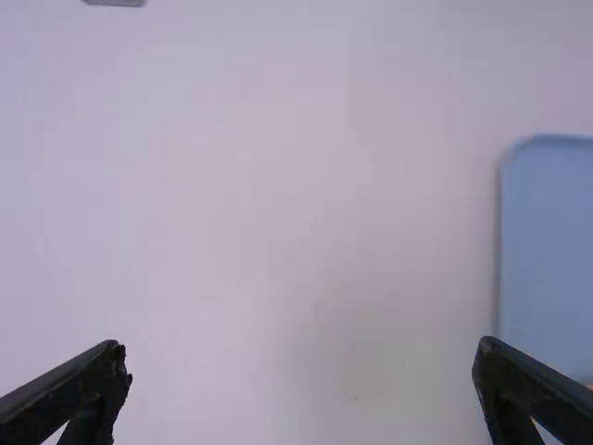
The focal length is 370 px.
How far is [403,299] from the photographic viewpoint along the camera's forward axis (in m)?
0.265

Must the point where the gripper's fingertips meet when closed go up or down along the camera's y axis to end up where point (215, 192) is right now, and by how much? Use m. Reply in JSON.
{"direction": "up", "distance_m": 0.063}

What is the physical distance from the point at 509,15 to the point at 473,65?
2.39 inches

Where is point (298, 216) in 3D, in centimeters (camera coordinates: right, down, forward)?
(0.1, -0.8, 28.6)

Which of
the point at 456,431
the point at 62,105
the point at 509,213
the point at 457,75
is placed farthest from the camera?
the point at 62,105

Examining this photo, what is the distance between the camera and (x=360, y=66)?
1.027ft

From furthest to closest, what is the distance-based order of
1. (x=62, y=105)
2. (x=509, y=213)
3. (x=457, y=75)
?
(x=62, y=105) → (x=457, y=75) → (x=509, y=213)

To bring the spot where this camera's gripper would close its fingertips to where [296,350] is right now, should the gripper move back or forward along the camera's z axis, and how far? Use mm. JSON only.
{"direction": "forward", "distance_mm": 167}

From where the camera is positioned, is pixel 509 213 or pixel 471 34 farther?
pixel 471 34

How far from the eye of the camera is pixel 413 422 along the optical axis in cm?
24.5

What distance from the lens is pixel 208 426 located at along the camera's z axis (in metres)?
0.255

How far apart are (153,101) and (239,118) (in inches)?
3.19

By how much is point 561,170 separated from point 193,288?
29.5 cm

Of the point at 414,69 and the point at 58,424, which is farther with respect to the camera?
the point at 414,69

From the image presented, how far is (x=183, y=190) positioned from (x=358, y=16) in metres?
0.220

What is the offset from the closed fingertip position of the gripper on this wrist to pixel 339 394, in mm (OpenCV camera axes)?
(29, 83, 158)

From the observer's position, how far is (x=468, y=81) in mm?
302

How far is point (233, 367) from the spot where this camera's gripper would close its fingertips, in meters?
0.187

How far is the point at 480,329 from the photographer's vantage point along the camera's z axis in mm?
256

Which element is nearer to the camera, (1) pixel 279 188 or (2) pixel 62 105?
(1) pixel 279 188

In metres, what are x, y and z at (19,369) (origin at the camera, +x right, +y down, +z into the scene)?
(-0.211, 0.109, 0.274)

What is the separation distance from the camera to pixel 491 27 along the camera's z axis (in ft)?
1.025

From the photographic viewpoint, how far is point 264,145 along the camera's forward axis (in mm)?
302

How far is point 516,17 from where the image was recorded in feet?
1.026

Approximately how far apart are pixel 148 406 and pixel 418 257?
225mm

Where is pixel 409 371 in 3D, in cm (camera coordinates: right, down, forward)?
(7.8, 10.1, 25.3)

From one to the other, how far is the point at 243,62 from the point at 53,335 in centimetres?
27.3
